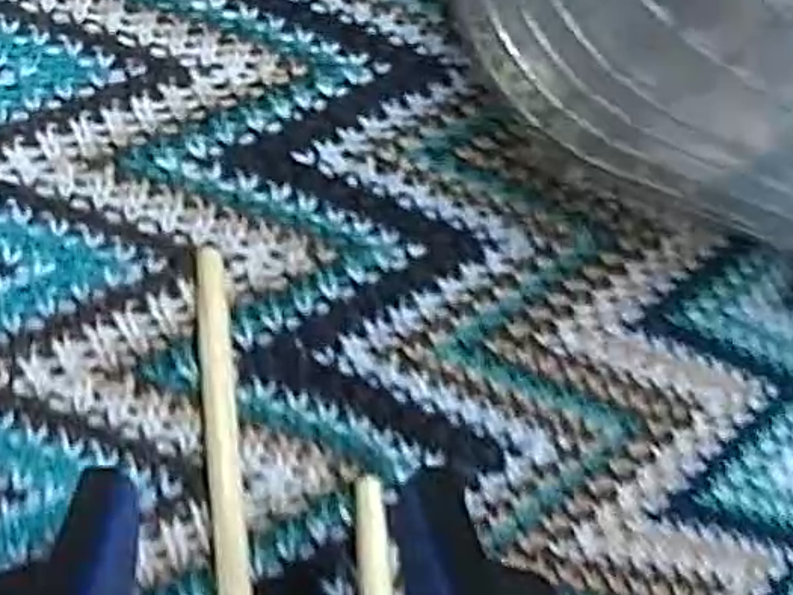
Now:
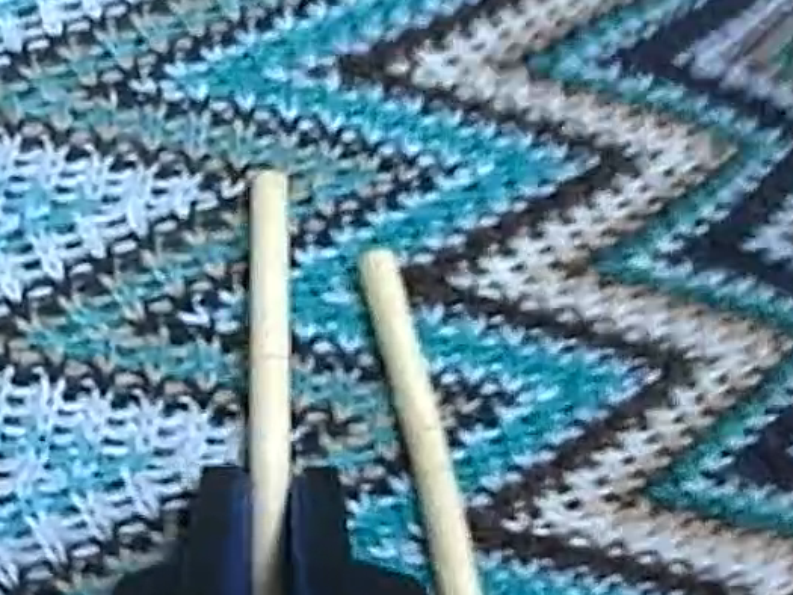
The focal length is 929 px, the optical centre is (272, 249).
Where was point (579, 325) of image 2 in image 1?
[90, 213]
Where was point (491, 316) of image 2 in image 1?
[4, 197]
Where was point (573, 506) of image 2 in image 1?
[56, 372]
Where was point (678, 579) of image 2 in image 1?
[163, 457]
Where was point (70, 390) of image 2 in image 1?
out of view
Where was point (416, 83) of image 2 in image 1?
out of view
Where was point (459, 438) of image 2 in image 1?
out of view
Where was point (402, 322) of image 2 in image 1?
out of view
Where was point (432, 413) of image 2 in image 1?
out of view
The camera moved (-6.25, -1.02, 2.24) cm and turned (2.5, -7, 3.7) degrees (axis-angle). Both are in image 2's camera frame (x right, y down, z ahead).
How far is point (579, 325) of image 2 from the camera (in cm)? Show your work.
Match in image 1: (90, 213)
Lens distortion: too large to triangulate
Estimated depth ≈ 14.4 cm
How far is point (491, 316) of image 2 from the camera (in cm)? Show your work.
Match in image 1: (4, 197)
Lens distortion: too large to triangulate
Estimated depth ≈ 14.3 cm
